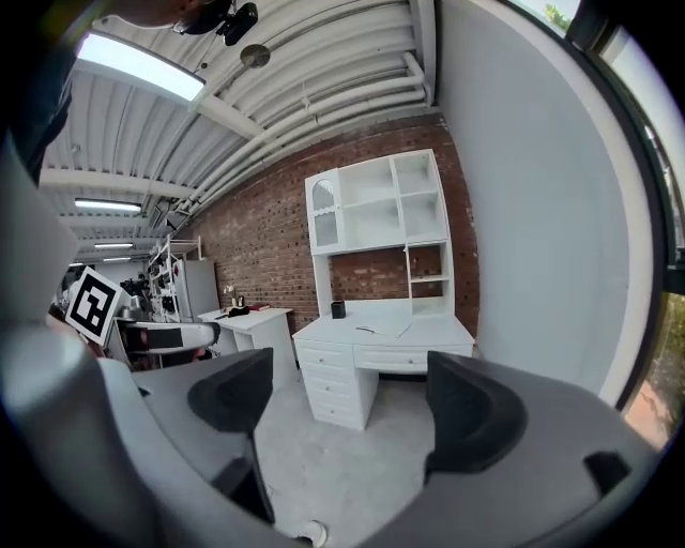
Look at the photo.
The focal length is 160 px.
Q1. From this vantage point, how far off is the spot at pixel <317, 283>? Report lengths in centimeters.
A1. 128.0 centimeters.

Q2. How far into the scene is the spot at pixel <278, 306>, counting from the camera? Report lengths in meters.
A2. 1.847 meters.

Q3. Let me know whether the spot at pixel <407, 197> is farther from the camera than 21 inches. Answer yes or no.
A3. Yes.

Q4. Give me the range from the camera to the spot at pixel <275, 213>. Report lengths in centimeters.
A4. 175.6 centimeters.

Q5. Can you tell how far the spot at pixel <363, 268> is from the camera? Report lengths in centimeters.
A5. 145.4 centimeters.

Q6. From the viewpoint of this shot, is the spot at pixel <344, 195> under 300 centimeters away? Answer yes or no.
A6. Yes.

